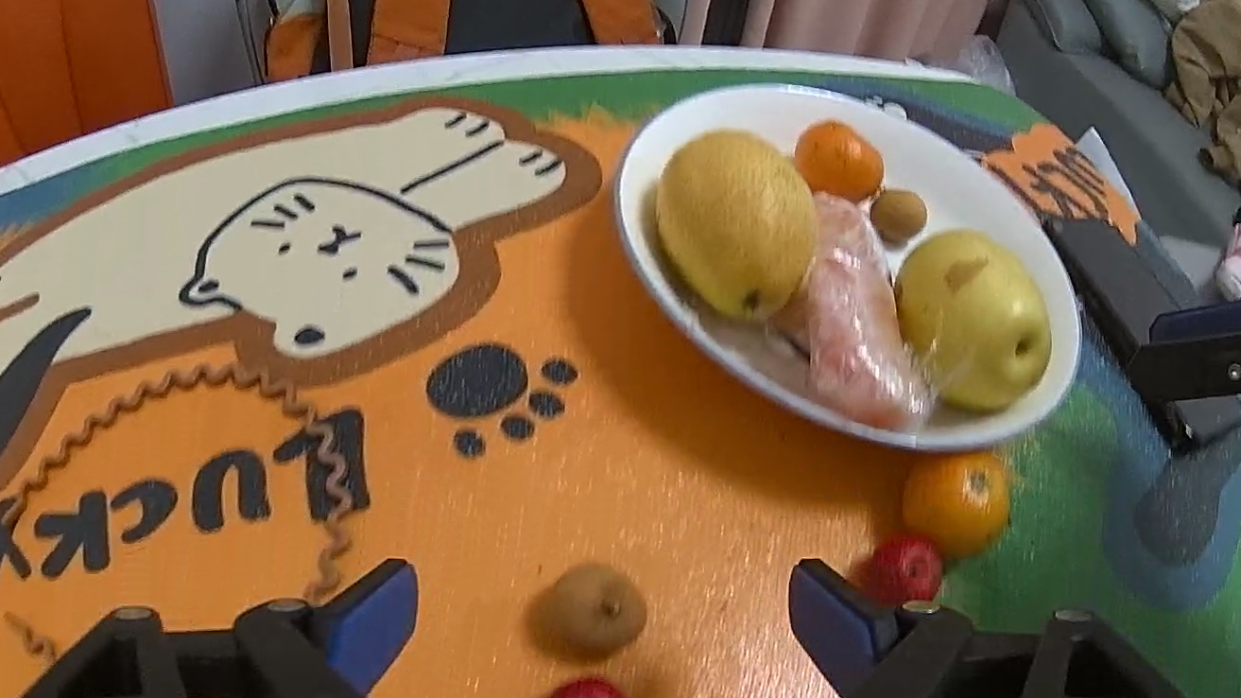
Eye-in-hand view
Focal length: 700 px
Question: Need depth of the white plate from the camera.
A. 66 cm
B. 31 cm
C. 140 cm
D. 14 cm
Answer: B. 31 cm

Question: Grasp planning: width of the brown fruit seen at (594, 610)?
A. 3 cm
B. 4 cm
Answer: A. 3 cm

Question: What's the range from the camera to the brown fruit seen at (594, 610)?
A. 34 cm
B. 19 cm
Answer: B. 19 cm

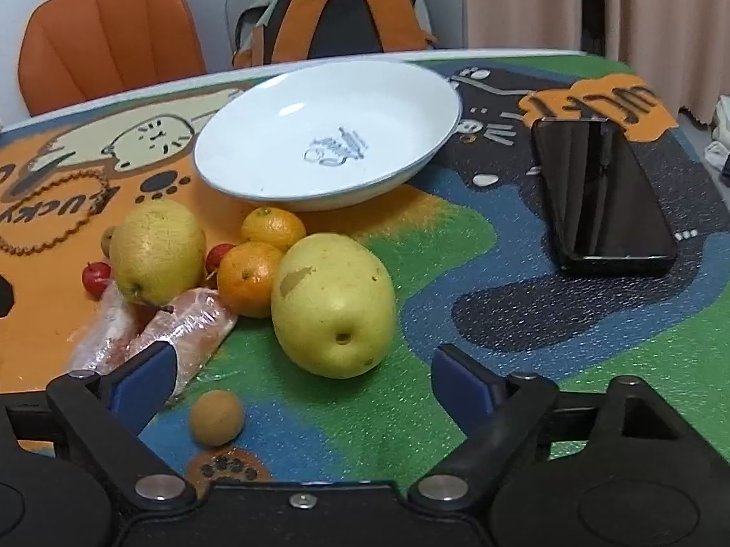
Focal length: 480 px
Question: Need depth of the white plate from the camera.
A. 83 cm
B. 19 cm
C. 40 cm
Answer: C. 40 cm

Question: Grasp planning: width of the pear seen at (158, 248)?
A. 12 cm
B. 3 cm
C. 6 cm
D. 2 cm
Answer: C. 6 cm

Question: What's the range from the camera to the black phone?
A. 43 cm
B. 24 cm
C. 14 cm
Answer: B. 24 cm

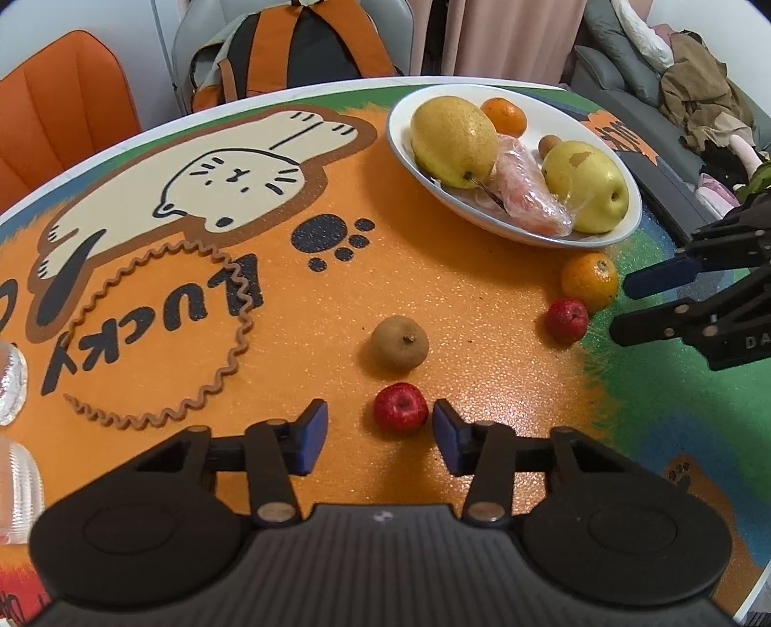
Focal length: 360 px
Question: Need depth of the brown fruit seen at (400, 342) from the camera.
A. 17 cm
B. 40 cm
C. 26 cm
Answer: A. 17 cm

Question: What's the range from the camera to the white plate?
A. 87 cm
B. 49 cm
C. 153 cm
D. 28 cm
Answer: D. 28 cm

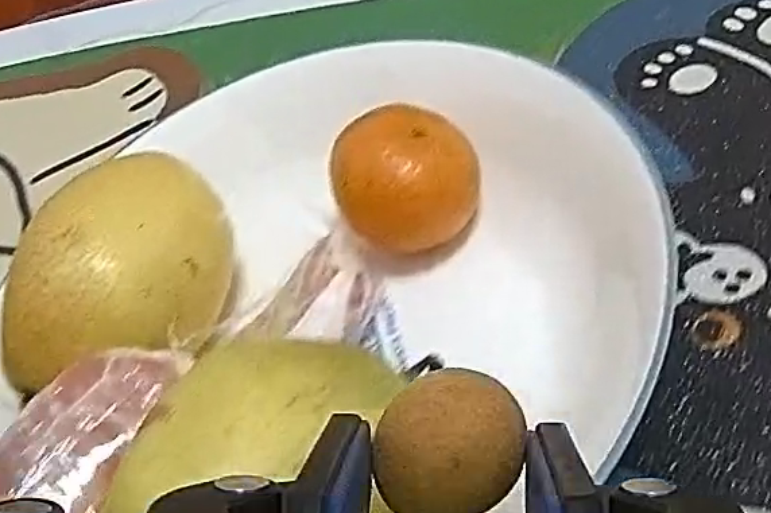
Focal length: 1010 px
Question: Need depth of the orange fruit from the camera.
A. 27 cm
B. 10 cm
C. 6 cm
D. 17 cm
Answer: A. 27 cm

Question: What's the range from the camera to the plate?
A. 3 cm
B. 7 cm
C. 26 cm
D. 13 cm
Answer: C. 26 cm

